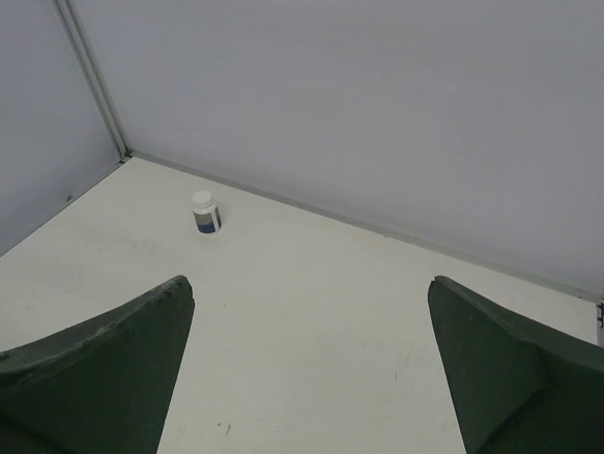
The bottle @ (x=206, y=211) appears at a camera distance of 82.0 cm.
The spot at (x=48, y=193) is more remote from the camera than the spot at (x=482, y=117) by 35.7 cm.
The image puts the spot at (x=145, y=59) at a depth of 86.4 cm.
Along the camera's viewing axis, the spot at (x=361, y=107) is 70.2 cm out.
